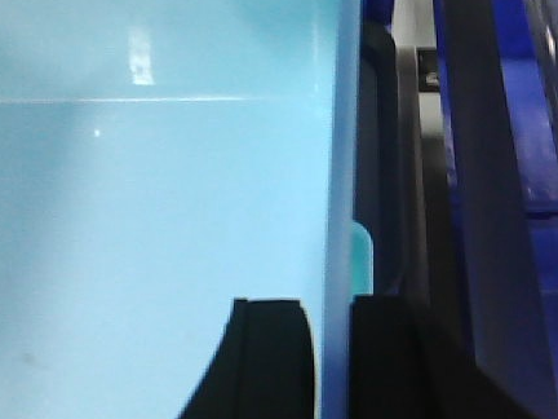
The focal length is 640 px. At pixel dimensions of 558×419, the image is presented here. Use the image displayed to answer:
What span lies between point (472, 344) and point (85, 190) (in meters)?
0.215

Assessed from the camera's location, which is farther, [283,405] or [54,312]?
[54,312]

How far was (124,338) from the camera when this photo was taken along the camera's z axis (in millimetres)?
217

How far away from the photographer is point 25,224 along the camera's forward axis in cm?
22.0

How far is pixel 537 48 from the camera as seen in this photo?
51.1cm

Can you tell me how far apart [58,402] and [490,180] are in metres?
0.275

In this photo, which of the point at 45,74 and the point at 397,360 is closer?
the point at 397,360

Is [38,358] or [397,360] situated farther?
[38,358]

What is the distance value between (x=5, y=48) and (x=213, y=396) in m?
0.186

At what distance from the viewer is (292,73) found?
0.735 feet

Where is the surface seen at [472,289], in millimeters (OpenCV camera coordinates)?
(107, 44, 350)

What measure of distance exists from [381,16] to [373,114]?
0.087 m

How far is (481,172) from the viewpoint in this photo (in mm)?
392

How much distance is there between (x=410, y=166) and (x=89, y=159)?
234 millimetres

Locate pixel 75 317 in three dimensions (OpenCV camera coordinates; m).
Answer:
(-0.066, 0.035, 0.217)

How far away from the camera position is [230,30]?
216 mm

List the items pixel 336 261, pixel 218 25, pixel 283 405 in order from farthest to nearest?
pixel 218 25 > pixel 336 261 > pixel 283 405

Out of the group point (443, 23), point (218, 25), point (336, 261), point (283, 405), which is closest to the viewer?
point (283, 405)

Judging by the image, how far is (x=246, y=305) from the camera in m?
0.106

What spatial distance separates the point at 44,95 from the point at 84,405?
0.355 feet

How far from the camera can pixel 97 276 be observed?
217 millimetres

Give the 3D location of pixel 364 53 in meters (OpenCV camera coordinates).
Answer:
(0.063, -0.115, 0.460)

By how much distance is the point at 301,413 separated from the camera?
82 millimetres
